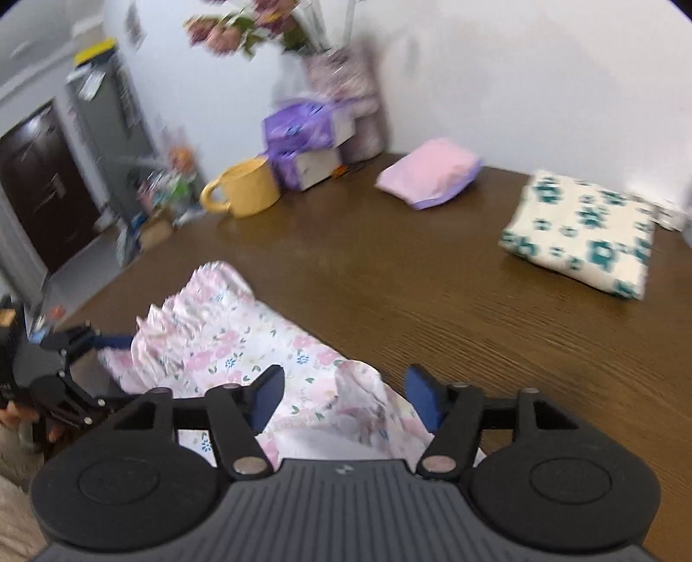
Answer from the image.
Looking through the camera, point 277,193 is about 556 millimetres away.
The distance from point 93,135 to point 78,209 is 1769 millimetres.
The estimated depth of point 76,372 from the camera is 324 millimetres.
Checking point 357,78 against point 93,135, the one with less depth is point 357,78.
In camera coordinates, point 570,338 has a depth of 220 millimetres.
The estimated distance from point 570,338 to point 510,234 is 120 millimetres.
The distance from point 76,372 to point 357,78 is 683 millimetres.
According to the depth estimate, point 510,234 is 287 millimetres from the camera.
